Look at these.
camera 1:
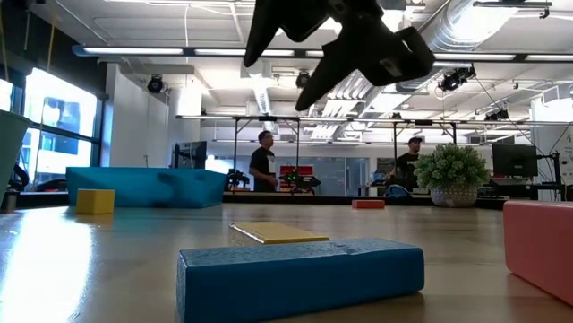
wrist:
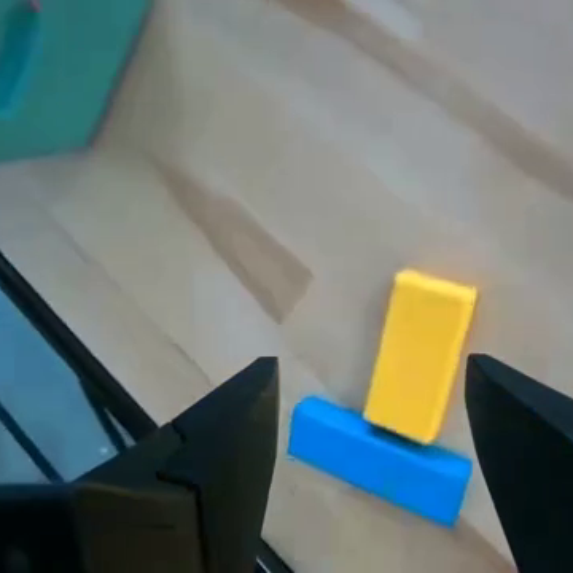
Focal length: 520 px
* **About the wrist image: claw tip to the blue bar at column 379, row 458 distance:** 11.0 cm.
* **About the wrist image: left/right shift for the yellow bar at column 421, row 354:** 2.3 cm right.
